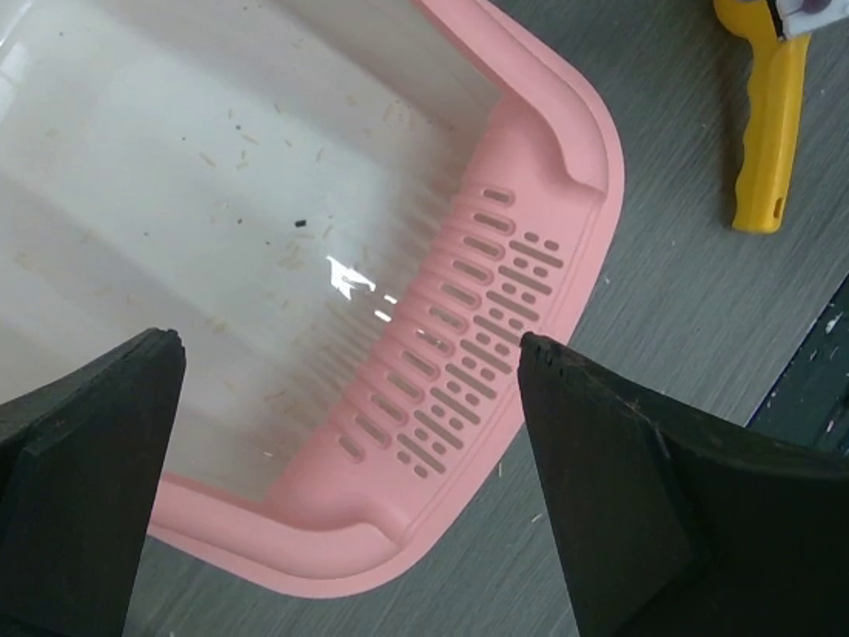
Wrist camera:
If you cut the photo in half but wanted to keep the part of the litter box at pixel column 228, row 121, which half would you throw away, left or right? right
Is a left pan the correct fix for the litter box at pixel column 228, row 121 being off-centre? yes
